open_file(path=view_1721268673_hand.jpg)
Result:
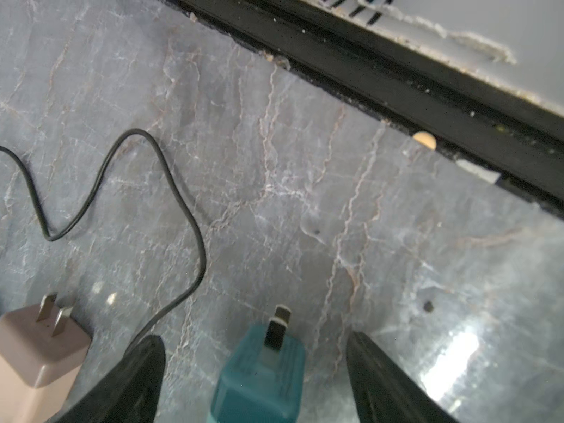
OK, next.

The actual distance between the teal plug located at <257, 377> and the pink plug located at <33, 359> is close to 113 mm.
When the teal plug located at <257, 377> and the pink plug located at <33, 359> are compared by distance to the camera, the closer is the teal plug.
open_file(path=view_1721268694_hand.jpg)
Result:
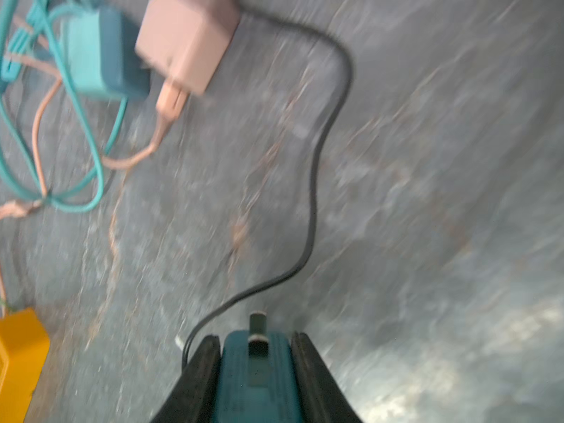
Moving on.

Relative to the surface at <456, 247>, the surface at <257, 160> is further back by 25 mm.
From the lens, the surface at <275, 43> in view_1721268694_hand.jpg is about 122 mm away.
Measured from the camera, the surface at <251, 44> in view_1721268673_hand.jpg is 122 mm away.
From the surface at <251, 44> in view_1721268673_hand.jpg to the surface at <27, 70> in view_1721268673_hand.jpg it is 159 mm.
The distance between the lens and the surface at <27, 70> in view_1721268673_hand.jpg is 141 mm.
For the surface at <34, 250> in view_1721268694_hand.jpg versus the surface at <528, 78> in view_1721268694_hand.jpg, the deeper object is the surface at <34, 250> in view_1721268694_hand.jpg.
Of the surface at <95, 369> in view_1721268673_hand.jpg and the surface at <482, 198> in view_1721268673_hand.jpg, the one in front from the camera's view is the surface at <482, 198> in view_1721268673_hand.jpg.
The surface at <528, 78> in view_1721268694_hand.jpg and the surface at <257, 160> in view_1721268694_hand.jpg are 107 mm apart.
